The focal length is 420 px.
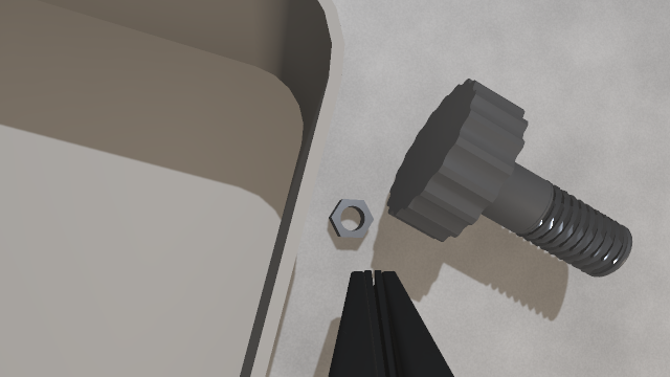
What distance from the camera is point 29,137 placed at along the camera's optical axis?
0.434ft

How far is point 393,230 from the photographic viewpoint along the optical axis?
0.152 m

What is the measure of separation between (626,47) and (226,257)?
0.594ft

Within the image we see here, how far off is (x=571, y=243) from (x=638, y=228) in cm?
6.2

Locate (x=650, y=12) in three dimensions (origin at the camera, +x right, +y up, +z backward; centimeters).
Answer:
(13.5, 7.5, -18.0)

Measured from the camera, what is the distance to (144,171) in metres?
0.137

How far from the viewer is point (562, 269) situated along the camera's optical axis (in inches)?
6.34

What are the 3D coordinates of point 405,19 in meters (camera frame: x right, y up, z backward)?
(0.027, 0.065, -0.161)

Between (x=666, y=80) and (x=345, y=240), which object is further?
(x=666, y=80)

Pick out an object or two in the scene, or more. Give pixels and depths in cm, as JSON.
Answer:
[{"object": "bolt", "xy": [472, 177], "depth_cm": 11.0}, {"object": "nut", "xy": [363, 218], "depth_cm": 14.5}]

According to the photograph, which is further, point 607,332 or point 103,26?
point 607,332

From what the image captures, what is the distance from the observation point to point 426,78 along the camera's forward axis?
16.0 centimetres

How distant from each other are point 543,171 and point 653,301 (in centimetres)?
6.8

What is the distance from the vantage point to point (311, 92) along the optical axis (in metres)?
0.118

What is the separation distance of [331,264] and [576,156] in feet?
0.349

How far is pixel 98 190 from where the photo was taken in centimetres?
13.4

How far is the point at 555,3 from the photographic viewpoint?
172 millimetres

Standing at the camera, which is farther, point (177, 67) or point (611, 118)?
point (611, 118)
